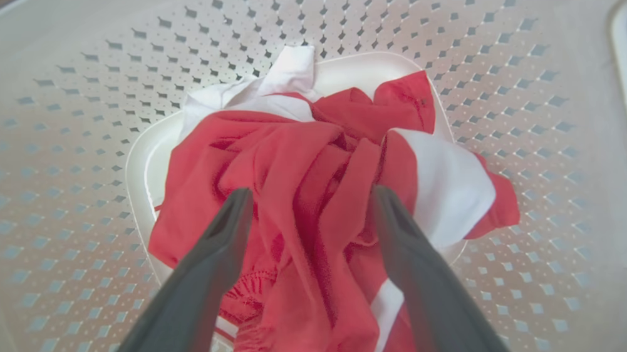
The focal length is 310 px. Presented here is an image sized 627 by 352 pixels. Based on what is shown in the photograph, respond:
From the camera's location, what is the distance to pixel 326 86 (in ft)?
0.771

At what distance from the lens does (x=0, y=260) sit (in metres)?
0.135

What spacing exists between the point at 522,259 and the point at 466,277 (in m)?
0.042

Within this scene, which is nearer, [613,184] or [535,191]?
[613,184]

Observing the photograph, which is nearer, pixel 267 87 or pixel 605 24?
pixel 605 24

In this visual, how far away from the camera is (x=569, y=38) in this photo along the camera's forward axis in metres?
0.141

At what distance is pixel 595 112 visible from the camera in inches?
5.59

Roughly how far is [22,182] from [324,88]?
0.187 m

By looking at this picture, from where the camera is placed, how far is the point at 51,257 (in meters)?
0.157

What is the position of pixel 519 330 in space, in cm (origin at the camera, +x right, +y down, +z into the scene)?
(12.3, 9.2, 17.7)

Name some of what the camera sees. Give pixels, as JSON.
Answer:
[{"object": "cream perforated plastic basket", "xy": [78, 86]}]

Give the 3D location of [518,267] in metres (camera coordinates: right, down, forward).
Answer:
(0.141, 0.063, 0.206)

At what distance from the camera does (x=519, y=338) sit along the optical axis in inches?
6.84

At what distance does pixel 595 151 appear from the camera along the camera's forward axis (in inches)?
5.84

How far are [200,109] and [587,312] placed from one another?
269 millimetres

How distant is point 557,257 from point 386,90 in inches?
6.21

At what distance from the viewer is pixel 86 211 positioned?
18.2 cm

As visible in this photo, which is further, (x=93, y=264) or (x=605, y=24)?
(x=93, y=264)
